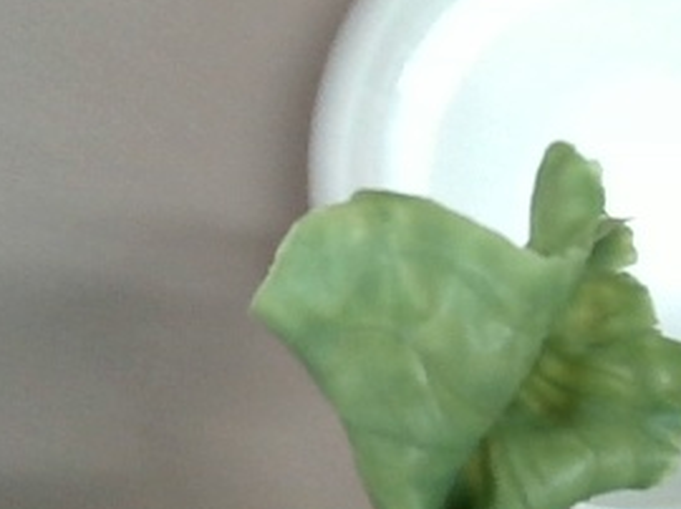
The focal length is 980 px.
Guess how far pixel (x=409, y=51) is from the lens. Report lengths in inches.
11.1 in.
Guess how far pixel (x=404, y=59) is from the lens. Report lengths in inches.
11.1 in.
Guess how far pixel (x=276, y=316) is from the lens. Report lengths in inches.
4.7 in.
